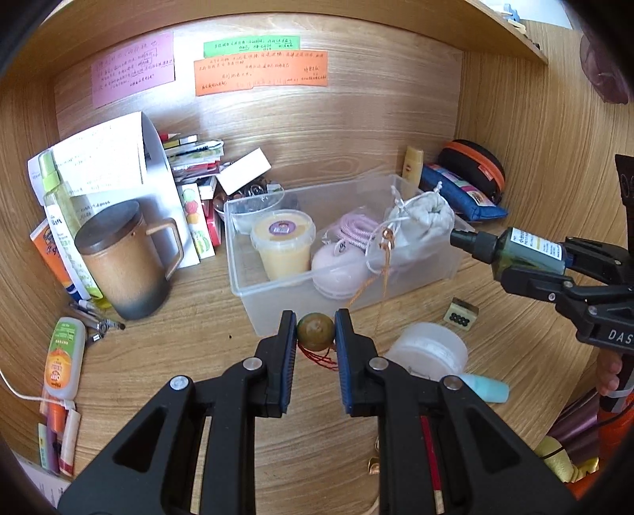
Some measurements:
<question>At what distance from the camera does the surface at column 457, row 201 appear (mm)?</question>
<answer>About 363 millimeters from the camera.</answer>
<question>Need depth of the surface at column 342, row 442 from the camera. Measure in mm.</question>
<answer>Estimated at 145 millimeters.</answer>
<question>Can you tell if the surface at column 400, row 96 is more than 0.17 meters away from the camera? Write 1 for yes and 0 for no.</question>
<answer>1</answer>
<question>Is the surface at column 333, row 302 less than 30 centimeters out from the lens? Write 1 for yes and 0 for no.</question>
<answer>1</answer>
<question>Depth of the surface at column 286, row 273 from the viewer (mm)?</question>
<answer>About 254 millimeters.</answer>
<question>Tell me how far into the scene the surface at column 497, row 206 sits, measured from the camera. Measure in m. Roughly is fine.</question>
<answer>0.36 meters.</answer>
